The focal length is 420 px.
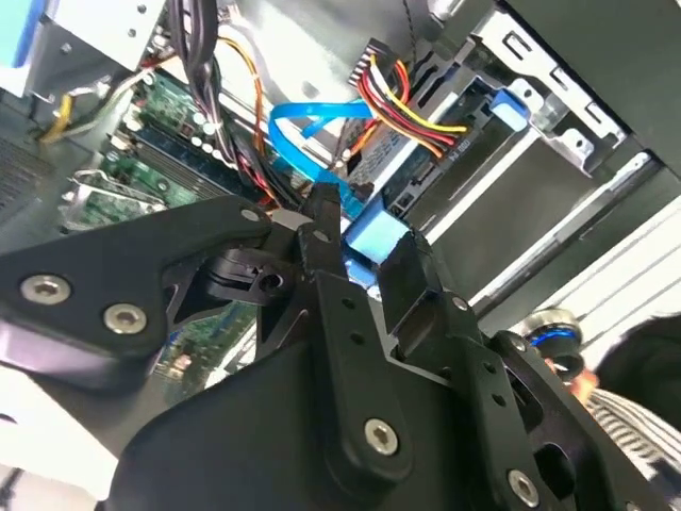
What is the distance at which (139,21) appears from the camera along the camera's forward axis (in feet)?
0.52

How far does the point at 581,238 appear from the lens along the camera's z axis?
0.645 feet

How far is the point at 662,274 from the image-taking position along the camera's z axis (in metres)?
0.43

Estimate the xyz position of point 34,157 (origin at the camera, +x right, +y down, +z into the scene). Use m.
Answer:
(-0.220, -0.070, 0.303)

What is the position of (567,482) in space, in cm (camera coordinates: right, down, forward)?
(4.8, 4.8, 8.7)

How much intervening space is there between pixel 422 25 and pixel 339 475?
31.5cm

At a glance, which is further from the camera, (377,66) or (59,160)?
(59,160)

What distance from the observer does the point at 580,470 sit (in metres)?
0.09

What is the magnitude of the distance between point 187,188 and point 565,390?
1.019 feet

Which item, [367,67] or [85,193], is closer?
[367,67]

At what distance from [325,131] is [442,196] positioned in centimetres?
15.8

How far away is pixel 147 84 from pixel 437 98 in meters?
0.22

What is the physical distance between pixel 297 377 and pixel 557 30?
0.15 metres

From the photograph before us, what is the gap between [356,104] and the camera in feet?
0.75

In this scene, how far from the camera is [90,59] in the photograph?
21.0cm

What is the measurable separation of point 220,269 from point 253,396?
45mm

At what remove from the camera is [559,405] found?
96 mm

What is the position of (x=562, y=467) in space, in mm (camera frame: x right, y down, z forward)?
(48, 46, 90)

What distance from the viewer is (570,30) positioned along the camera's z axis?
0.15 metres

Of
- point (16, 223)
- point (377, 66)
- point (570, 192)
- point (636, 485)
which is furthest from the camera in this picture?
point (16, 223)

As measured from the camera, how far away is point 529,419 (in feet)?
0.33

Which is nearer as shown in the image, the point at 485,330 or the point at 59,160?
the point at 485,330

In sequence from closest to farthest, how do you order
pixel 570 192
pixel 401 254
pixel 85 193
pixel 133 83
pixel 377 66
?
pixel 401 254 → pixel 377 66 → pixel 570 192 → pixel 133 83 → pixel 85 193
